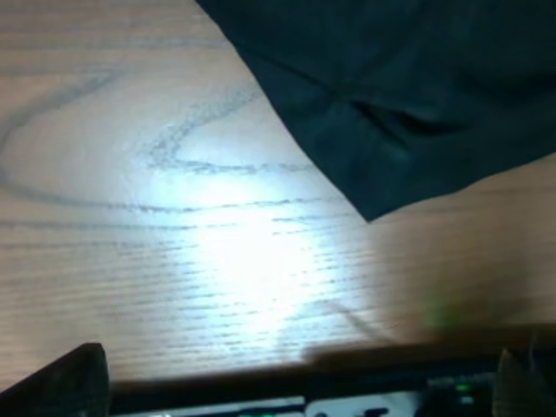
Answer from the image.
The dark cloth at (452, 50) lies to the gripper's right.
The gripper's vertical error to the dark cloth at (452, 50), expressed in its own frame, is 3.7 cm up.
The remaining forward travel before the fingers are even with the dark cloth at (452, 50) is 19.0 cm.
